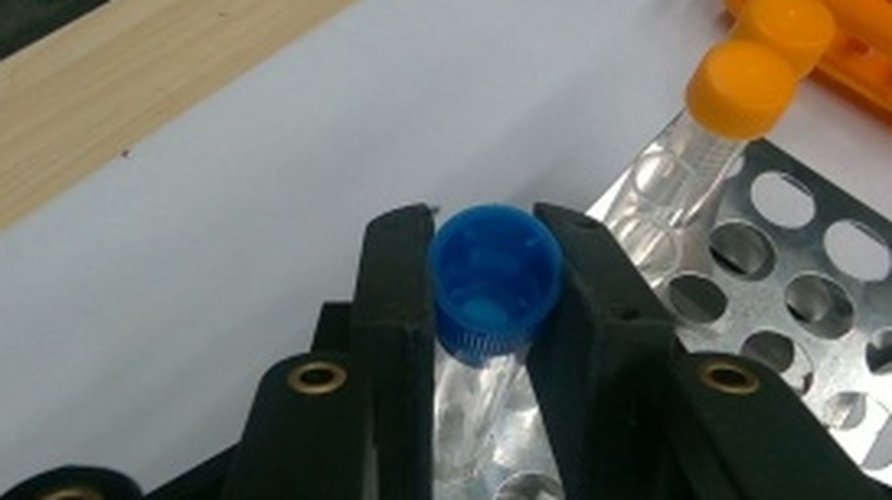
For the orange cap at (740, 96), the width is 0.02 m.
The orange cap at (740, 96) and the blue cap at (495, 250) sit about 0.09 m from each other.
